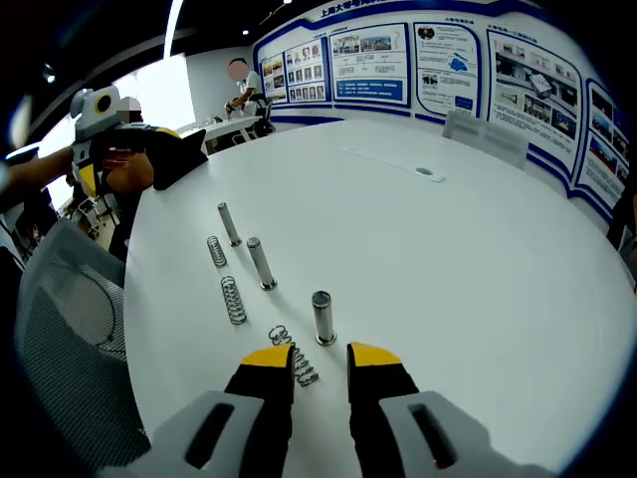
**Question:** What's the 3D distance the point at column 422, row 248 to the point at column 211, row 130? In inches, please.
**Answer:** 87.1

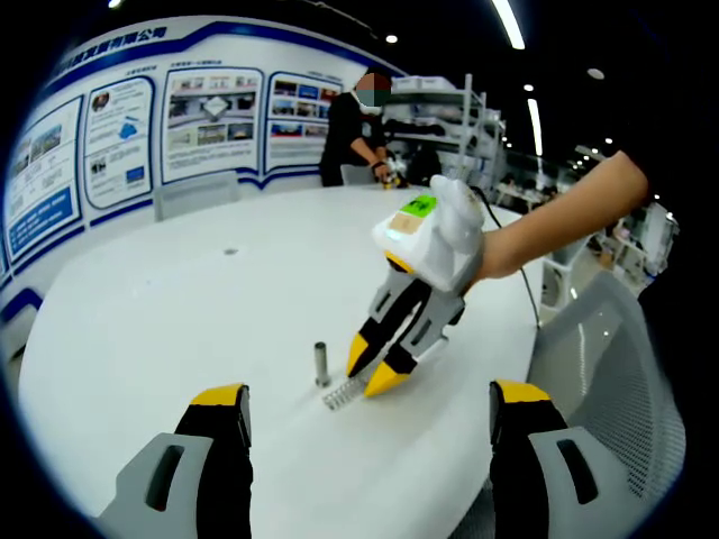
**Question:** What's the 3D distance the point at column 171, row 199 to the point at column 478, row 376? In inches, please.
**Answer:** 46.4

